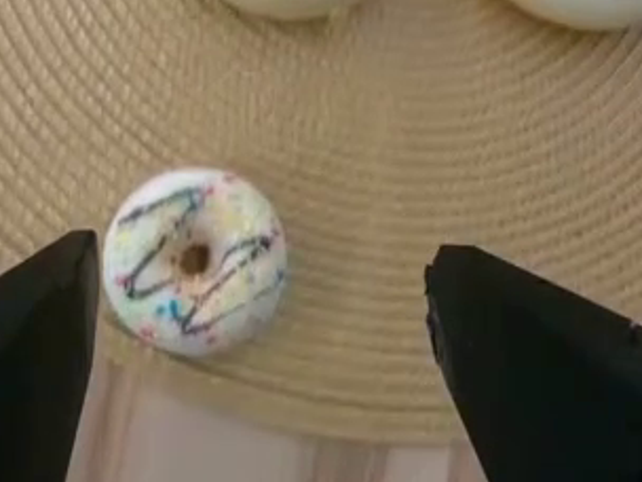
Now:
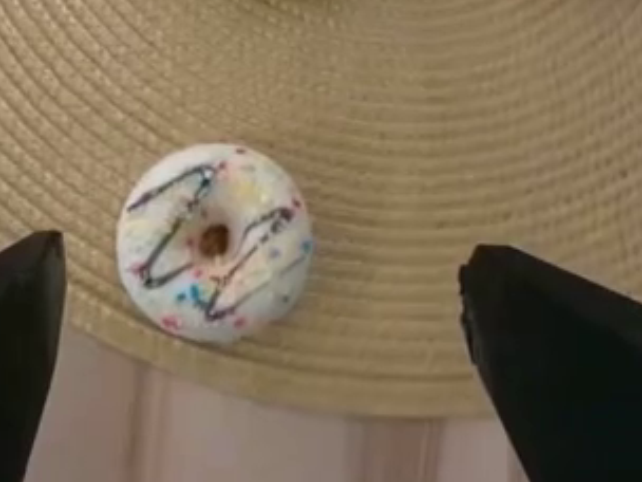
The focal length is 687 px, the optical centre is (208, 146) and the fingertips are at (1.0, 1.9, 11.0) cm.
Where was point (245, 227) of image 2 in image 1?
[226, 250]
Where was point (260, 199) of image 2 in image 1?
[243, 226]
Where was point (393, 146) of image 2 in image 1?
[369, 188]
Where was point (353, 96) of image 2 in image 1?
[338, 135]
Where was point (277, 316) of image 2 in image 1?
[247, 336]
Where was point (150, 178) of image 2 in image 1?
[142, 195]
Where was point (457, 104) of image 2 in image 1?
[432, 153]
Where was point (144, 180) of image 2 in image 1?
[135, 196]
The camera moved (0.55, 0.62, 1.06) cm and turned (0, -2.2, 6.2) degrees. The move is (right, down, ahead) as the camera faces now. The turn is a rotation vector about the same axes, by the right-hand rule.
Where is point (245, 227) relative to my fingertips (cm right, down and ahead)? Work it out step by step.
Match in image 1: (226, 250)
Lens distortion: small
Without the rotation = (226, 250) rotated by (0, 2.2, -6.2) degrees = (264, 246)
Disparity in x = 264 - 245 = 19 px
Pixels from centre = 264 - 208 = 56 px
Depth = (focal length * move right - pixels from centre * move ahead) / disparity = (687 * 0.55 - 56 * 1.06) / 19 = (377.85 - 59.36) / 19 = 318.49 / 19 = 16.8 cm
Right of the camera = (x - centre x) * depth / focal length = (245 - 208) * 16.8 / 687 = 0.9 cm
Down from the camera = (y - centre y) * depth / focal length = (227 - 146) * 16.8 / 687 = 2.0 cm
Offset = (right, down, depth) - fingertips = (0.9, 2.0, 16.8) - (1.0, 1.9, 11.0) = (-0.1, 0.1, 5.8) cm
If I closed now, would that point be between the fingertips? no
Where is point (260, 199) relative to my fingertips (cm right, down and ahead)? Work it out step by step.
Match in image 1: (243, 226)
Lens distortion: small
Without the rotation = (243, 226) rotated by (0, 2.2, -6.2) degrees = (278, 221)
Disparity in y = 221 - 199 = 22 px
Pixels from centre = 221 - 146 = 75 px
Depth = (focal length * move down - pixels from centre * move ahead) / disparity = (687 * 0.62 - 75 * 1.06) / 22 = (425.94 - 79.5) / 22 = 346.44 / 22 = 15.7 cm
Right of the camera = (x - centre x) * depth / focal length = (260 - 208) * 15.7 / 687 = 1.2 cm
Down from the camera = (y - centre y) * depth / focal length = (199 - 146) * 15.7 / 687 = 1.2 cm
Offset = (right, down, depth) - fingertips = (1.2, 1.2, 15.7) - (1.0, 1.9, 11.0) = (0.2, -0.7, 4.7) cm
If I closed now, would that point be between the fingertips? no
